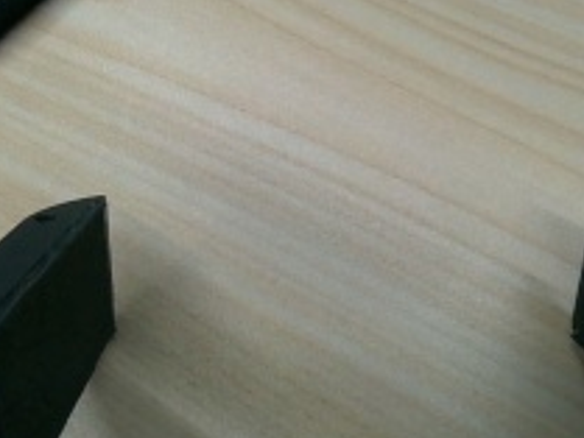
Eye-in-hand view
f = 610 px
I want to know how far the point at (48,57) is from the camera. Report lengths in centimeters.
Looks like 12.8 centimeters.
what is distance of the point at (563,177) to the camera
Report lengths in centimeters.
The depth is 11.7 centimeters.
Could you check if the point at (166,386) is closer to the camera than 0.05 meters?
no
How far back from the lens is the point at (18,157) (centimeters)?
Looks like 11.6 centimeters.
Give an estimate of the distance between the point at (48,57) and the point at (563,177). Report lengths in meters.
Looks like 0.108 meters.
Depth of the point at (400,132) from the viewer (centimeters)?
Its depth is about 12.1 centimeters.
